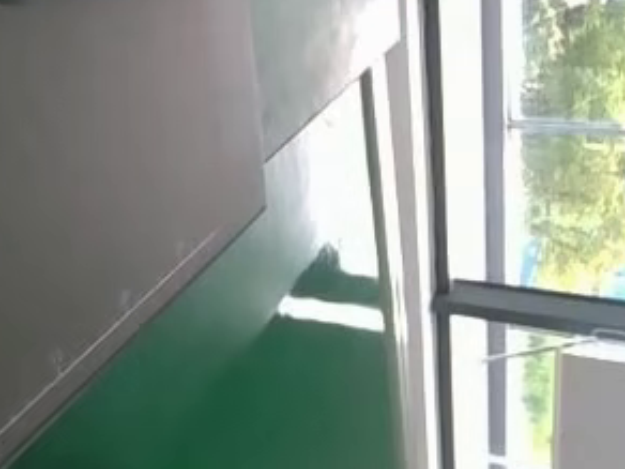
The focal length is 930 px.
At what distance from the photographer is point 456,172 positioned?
65.54 inches

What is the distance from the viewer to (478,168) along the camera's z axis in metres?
1.650

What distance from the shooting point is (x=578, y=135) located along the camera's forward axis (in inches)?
62.31

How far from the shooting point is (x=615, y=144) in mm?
1567

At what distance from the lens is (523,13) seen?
1540 mm

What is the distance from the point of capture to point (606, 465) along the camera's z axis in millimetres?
1670

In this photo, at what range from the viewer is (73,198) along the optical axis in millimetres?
309

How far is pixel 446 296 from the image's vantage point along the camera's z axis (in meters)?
1.686
